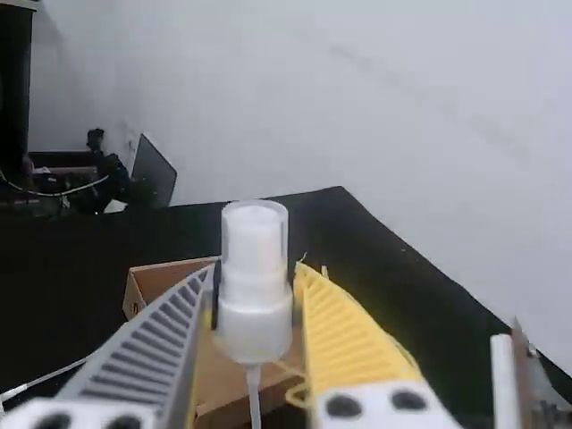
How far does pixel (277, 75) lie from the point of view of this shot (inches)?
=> 38.9 inches from the camera.
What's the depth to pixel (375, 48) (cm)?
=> The camera is 77.5 centimetres from pixel (375, 48).
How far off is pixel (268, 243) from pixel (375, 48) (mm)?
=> Looks like 752 millimetres.
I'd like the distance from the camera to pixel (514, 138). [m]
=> About 0.605 metres.
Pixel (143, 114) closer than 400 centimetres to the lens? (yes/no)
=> yes
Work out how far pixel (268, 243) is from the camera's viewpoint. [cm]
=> Pixel (268, 243) sits about 11.9 centimetres away.
